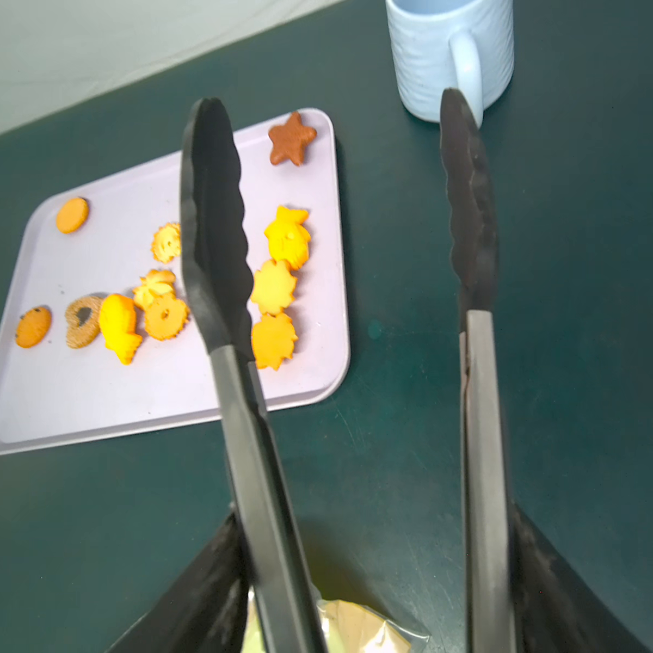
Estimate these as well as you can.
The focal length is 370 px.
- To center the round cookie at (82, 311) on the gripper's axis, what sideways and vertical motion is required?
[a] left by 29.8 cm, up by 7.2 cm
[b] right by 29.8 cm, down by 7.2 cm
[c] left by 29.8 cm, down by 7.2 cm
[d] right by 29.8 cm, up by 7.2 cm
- c
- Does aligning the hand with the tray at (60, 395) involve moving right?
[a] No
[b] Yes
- a
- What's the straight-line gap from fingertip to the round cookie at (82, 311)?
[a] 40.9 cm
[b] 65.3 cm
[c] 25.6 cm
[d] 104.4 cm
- a
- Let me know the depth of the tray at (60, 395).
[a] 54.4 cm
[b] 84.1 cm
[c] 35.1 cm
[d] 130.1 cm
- c
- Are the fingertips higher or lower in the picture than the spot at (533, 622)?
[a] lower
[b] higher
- b
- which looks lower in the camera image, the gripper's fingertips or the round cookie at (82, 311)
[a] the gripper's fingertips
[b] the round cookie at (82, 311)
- a
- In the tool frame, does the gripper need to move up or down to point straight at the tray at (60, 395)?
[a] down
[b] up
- a
